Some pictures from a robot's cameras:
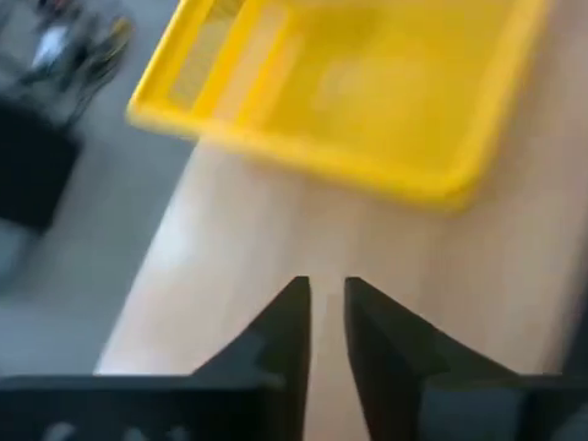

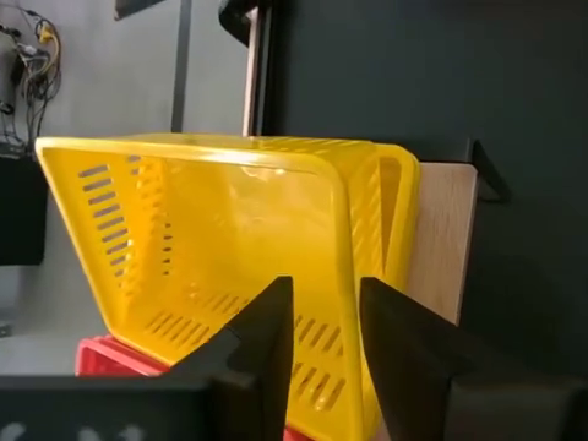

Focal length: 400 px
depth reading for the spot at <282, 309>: 8.2 cm.
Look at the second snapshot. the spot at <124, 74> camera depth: 201.9 cm.
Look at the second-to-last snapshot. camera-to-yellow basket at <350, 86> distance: 18.8 cm.
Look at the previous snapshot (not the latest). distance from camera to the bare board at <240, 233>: 19.6 cm.
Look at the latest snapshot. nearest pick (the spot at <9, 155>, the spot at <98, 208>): The spot at <98, 208>.
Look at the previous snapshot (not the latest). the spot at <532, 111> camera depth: 14.3 cm.
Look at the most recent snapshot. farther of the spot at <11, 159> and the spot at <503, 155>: The spot at <11, 159>.
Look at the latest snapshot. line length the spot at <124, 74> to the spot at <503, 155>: 211.2 cm.
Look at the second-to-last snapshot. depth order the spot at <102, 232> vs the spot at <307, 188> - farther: The spot at <102, 232>.
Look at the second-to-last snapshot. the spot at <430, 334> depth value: 7.0 cm.
